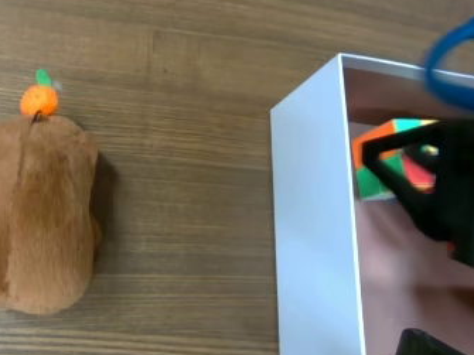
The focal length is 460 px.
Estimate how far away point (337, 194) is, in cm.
25.7
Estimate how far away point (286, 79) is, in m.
0.370
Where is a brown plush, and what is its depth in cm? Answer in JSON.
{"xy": [20, 217], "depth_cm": 20.7}
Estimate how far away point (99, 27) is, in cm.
33.8
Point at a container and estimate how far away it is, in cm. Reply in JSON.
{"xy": [310, 217], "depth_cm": 28.5}
